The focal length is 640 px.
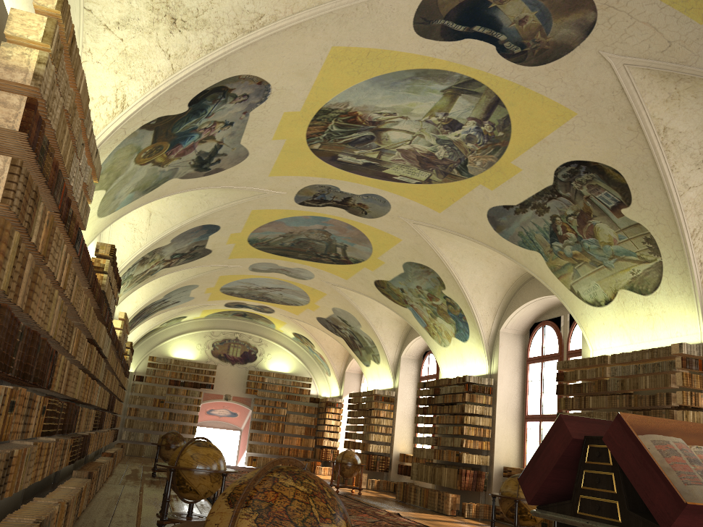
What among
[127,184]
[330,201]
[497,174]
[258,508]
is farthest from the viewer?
[330,201]

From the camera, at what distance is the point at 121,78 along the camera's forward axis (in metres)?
8.70

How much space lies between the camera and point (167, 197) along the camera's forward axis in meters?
15.3

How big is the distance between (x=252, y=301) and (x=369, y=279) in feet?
31.1

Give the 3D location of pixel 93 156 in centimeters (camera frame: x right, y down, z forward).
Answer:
(-318, -133, 793)

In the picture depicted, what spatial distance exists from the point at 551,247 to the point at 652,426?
10147mm

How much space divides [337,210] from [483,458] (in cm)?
798

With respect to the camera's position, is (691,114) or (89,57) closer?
(89,57)

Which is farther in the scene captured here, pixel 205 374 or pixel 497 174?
pixel 205 374

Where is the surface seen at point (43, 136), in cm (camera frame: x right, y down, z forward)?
(-254, -105, 531)

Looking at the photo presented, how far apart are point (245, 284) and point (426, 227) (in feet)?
37.5

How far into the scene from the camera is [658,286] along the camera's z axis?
1233 centimetres

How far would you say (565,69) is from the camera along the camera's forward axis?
980 cm

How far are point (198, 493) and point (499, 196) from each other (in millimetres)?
8488

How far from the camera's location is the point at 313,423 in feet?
110

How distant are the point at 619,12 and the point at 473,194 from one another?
599 cm

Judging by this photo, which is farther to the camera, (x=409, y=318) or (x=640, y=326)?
(x=409, y=318)

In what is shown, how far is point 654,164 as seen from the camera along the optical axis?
10754 mm

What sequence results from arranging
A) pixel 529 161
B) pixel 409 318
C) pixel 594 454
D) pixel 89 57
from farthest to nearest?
1. pixel 409 318
2. pixel 529 161
3. pixel 89 57
4. pixel 594 454

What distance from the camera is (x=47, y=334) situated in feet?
23.6

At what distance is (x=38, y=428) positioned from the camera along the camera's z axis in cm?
750

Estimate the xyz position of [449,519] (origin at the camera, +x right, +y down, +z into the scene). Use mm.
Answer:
(2519, 6548, 16305)

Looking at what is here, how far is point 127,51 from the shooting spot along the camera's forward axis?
8.53 meters
